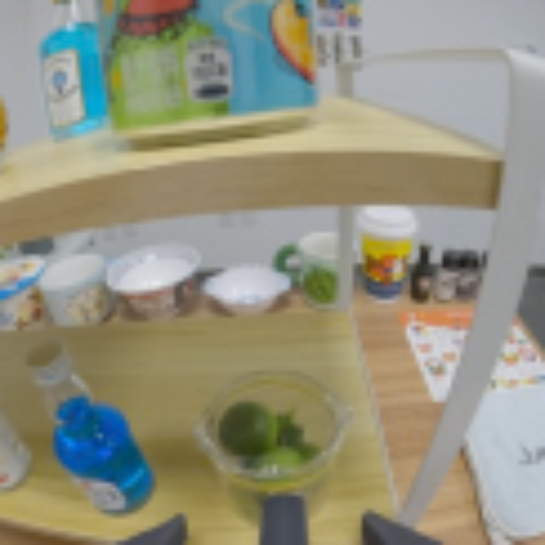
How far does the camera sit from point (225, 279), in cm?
61.7 cm or so.
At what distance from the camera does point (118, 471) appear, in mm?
It's roughly 151 mm from the lens.
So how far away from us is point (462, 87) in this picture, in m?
1.653 m.
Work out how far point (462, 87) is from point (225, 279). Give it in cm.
Approximately 176.8 cm.
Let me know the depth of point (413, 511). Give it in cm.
Maybe 12.4 cm.
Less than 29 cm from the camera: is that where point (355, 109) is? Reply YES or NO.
YES
